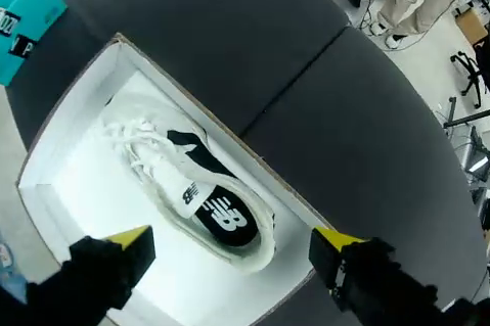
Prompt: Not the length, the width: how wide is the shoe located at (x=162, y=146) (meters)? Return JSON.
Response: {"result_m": 0.086}

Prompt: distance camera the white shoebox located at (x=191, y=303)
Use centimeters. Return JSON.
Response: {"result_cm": 28.8}

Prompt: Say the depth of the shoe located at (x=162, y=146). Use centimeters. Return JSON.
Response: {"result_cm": 22.8}

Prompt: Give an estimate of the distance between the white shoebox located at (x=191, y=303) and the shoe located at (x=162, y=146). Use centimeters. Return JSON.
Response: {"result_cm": 25.9}

